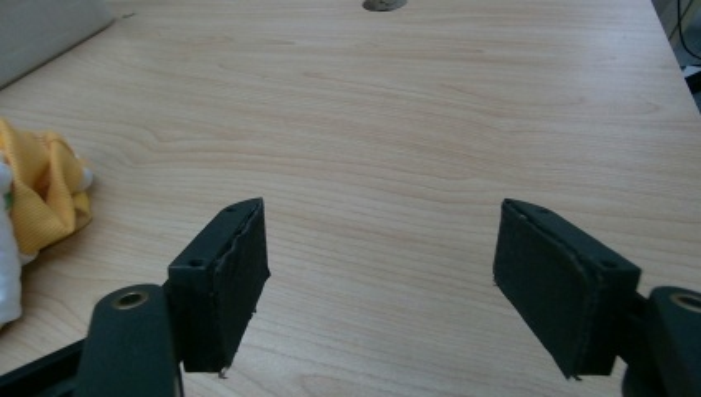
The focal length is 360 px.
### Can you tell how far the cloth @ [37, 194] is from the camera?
19.3 cm

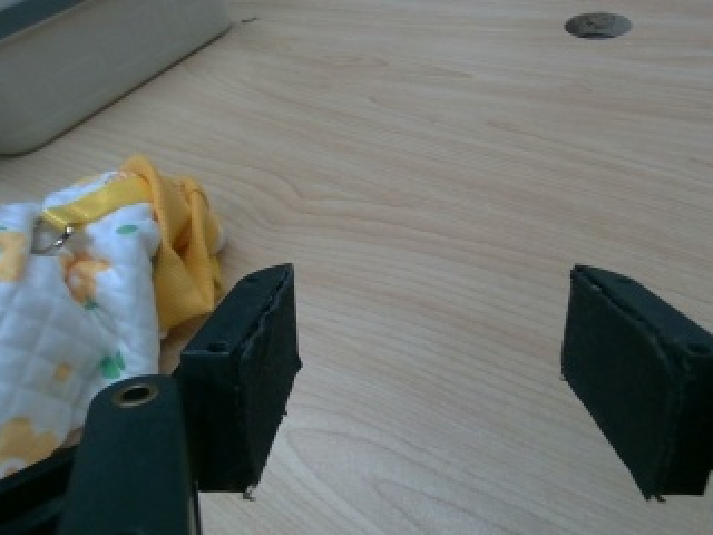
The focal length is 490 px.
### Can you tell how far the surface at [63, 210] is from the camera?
20.0 cm

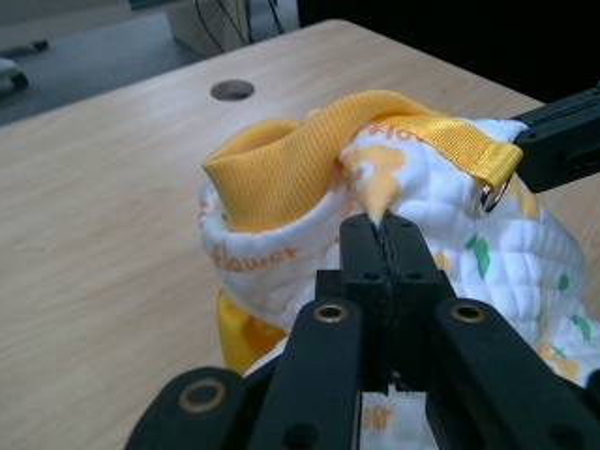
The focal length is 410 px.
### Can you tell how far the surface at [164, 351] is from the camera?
24.9 cm

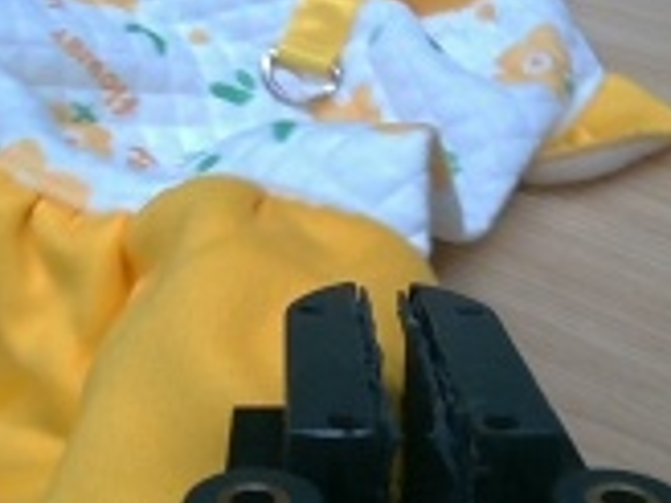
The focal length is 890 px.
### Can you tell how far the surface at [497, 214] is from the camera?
24.6 cm

